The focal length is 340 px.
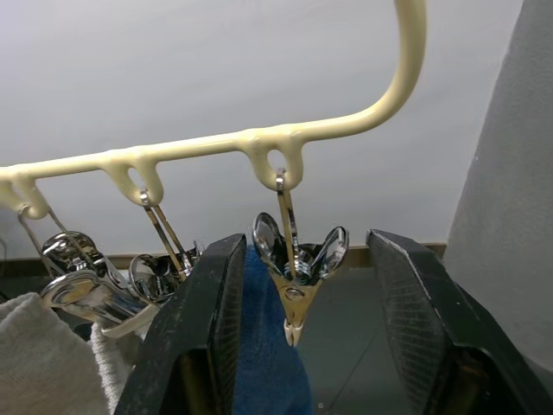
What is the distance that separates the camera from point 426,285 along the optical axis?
0.071 meters

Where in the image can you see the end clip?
[293, 271]

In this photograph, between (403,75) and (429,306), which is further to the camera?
(403,75)

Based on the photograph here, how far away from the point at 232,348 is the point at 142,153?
3.19 inches

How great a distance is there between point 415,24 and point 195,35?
0.717 metres

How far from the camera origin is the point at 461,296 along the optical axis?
68 millimetres

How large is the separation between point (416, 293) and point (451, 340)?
0.045 feet

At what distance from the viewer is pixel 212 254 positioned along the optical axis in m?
0.084

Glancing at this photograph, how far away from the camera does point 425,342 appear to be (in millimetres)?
68

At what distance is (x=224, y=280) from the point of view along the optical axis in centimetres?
7.5

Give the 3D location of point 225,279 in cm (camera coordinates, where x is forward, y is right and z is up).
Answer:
(7.6, -1.2, -1.7)

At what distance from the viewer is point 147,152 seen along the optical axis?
0.124m

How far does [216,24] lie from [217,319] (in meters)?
0.727

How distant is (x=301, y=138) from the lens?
113 millimetres

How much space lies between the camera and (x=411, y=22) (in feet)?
0.234

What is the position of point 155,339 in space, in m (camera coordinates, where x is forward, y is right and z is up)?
(0.064, -0.023, -0.026)
